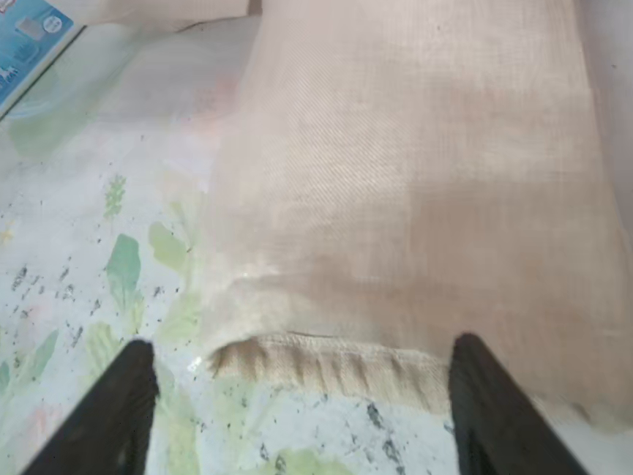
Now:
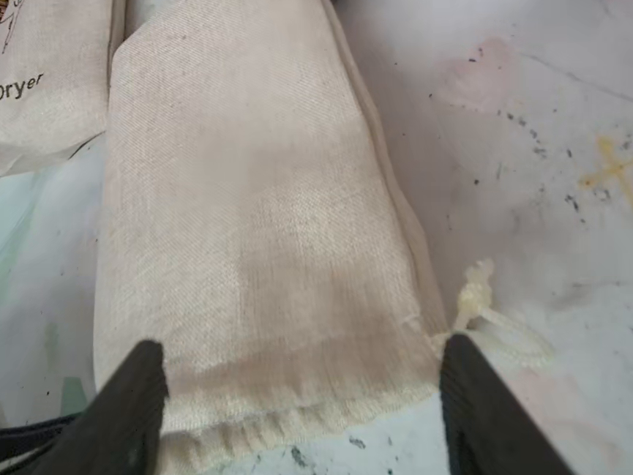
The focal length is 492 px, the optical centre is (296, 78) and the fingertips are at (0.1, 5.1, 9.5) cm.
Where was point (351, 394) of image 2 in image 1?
[543, 389]
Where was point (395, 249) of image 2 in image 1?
[607, 252]
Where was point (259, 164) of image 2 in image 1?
[446, 95]
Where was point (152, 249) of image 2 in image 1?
[298, 137]
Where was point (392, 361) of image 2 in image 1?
[592, 374]
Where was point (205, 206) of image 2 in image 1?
[373, 114]
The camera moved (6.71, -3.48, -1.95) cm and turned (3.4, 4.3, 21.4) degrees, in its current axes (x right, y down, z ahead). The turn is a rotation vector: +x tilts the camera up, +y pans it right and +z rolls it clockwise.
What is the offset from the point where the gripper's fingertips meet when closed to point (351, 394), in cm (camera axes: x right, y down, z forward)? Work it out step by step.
In image 1: (543, 389)
Lens distortion: small
Corrected for the turn = (543, 389) rotated by (-3.4, -4.3, -21.4) degrees = (606, 311)
Parallax in x = 606 - 351 = 255 px
Pixels from centre = 606 - 296 = 310 px
Depth = (focal length · move right - pixels from centre · move ahead) / parallax = (492 · 6.71 - 310 · (-1.95)) / 255 = (3301.32 - (-604.5)) / 255 = 3905.82 / 255 = 15.3 cm
Right of the camera ≈ 1.7 cm
Down from the camera ≈ 9.1 cm
From the fingertips = (right, down, depth) - fingertips = (1.7, 9.1, 15.3) - (0.1, 5.1, 9.5) = (1.6, 4.0, 5.8) cm
Between the fingers? no
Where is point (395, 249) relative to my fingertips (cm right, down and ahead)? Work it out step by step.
In image 1: (607, 252)
Lens distortion: small
Corrected for the turn = (607, 252) rotated by (-3.4, -4.3, -21.4) degrees = (608, 160)
Parallax in x = 608 - 395 = 213 px
Pixels from centre = 608 - 296 = 312 px
Depth = (focal length · move right - pixels from centre · move ahead) / parallax = (492 · 6.71 - 312 · (-1.95)) / 213 = (3301.32 - (-608.4)) / 213 = 3909.72 / 213 = 18.4 cm
Right of the camera ≈ 3.7 cm
Down from the camera ≈ 5.9 cm
From the fingertips = (right, down, depth) - fingertips = (3.7, 5.9, 18.4) - (0.1, 5.1, 9.5) = (3.6, 0.8, 8.9) cm
Between the fingers? no
